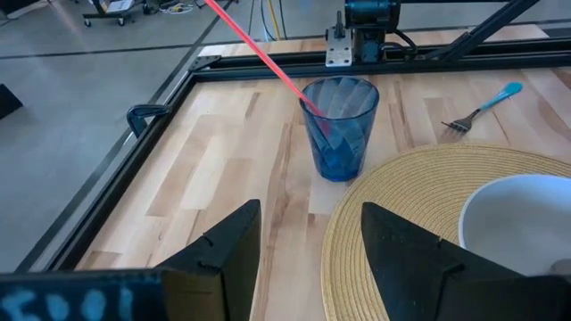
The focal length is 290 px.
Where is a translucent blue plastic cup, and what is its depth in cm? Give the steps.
Location: (343, 96)
Opposite edges: (321, 174), (345, 76)
Size in the image = √((345 − 321)² + (174 − 76)²) = 101 px
True size ≈ 12.8 cm
Depth = focal length × true size / size in the image = 290 × 12.8 / 101 = 36.8 cm
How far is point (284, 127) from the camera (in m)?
0.481
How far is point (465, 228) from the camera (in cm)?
25.6
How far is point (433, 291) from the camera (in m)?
0.063
